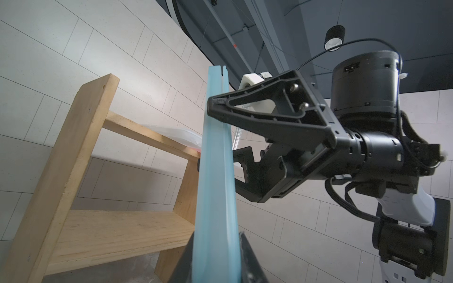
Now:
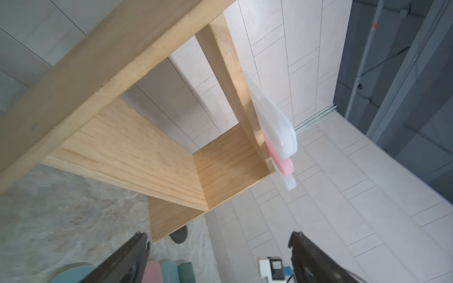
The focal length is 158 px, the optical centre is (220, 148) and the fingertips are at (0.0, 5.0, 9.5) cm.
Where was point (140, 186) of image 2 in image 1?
[134, 249]
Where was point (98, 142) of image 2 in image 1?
[83, 241]
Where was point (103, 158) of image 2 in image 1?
[92, 248]
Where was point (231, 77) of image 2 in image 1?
[142, 134]
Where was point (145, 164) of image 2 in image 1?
[130, 236]
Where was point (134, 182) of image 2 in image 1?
[126, 249]
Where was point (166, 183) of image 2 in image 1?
[157, 237]
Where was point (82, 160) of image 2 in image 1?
[76, 255]
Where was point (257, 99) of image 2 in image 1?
[164, 132]
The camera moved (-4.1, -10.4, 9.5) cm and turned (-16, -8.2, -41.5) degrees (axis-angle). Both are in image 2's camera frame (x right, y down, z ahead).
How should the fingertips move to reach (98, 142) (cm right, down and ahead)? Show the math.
In image 1: (83, 241)
Lens distortion: small, but non-square pixels can throw off triangulation
Depth by eye ~ 23.4 cm
Right of the camera ~ -17.9 cm
Down from the camera ~ -0.9 cm
From the fingertips = (right, down, depth) - fingertips = (-17.9, -0.9, 23.4) - (0.0, 5.0, 9.5) = (-17.9, -5.9, 13.9) cm
Would the fingertips close on that exact spot? no
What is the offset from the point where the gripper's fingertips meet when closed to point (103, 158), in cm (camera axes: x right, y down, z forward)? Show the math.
In image 1: (92, 248)
Lens distortion: small, but non-square pixels can throw off triangulation
Depth by eye ~ 22.6 cm
Right of the camera = (x - centre x) * depth / focal length = (103 - 220) * 22.6 / 158 = -16.7 cm
Down from the camera = (y - centre y) * depth / focal length = (158 - 148) * 22.6 / 158 = 1.4 cm
From the fingertips = (right, down, depth) - fingertips = (-16.7, 1.4, 22.6) - (0.0, 5.0, 9.5) = (-16.7, -3.6, 13.1) cm
Would the fingertips close on that exact spot? no
